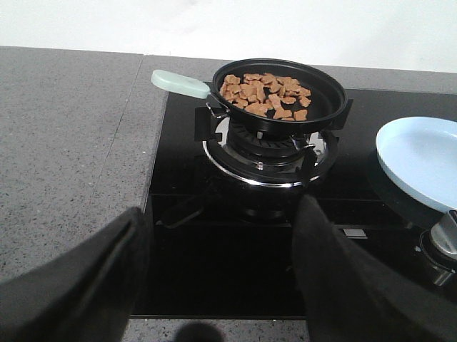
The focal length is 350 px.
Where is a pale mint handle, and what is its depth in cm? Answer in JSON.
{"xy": [168, 81], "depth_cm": 35.1}
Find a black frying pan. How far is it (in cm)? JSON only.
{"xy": [329, 99], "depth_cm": 45.0}
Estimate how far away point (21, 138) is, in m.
0.46
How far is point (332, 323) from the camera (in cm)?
9.0
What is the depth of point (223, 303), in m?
0.30
